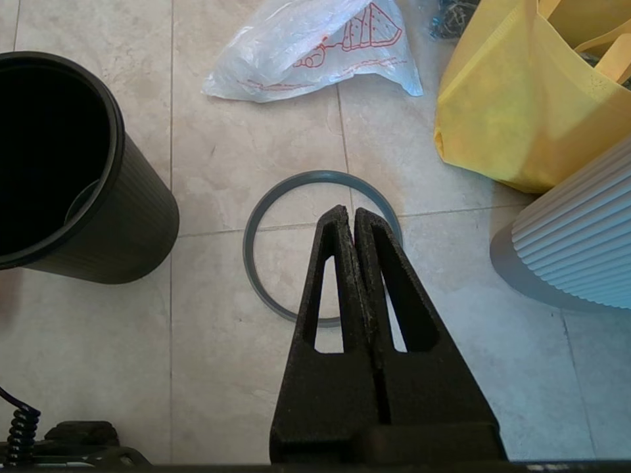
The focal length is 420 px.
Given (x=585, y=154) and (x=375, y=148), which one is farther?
(x=375, y=148)

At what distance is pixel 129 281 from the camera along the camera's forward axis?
0.667 meters

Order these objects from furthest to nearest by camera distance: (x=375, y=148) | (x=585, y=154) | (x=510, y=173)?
(x=375, y=148) > (x=510, y=173) > (x=585, y=154)

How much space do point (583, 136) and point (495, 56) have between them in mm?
166

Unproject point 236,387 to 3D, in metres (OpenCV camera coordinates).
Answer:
(-0.118, 0.224, 0.627)

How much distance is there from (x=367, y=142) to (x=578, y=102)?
1.146 feet

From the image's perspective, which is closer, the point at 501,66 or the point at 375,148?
the point at 501,66

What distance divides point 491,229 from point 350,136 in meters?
0.281

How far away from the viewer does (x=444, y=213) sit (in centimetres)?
69.0

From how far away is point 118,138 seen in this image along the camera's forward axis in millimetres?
458

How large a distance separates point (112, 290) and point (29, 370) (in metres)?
0.169

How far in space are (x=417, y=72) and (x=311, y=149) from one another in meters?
0.240

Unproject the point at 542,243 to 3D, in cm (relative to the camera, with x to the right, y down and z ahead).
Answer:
(27.6, 0.9, 51.1)

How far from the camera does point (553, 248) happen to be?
19.69 inches

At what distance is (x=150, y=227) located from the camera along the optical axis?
584 millimetres

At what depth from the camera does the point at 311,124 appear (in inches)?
29.14

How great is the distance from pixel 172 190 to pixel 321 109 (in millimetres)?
293

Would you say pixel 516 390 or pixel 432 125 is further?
pixel 432 125

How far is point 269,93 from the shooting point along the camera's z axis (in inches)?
28.34

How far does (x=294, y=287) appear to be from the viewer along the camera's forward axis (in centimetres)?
66.6

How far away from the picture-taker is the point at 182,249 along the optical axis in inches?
27.14

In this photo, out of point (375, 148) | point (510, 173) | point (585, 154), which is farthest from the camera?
point (375, 148)

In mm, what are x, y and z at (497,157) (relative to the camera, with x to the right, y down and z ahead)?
(263, -114, 611)
